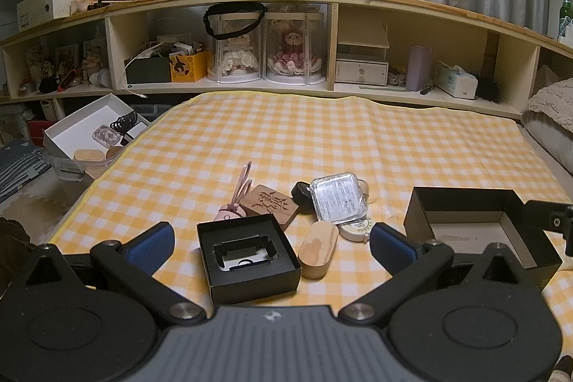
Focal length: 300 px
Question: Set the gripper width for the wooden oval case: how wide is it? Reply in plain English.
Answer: To fit around the wooden oval case, the fingers should spread 41 mm.

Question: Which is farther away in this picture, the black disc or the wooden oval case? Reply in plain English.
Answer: Of the black disc and the wooden oval case, the one with the larger depth is the black disc.

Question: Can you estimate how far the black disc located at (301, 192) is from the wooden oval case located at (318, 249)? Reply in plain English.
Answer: Measured point to point, the wooden oval case and the black disc are 107 mm apart.

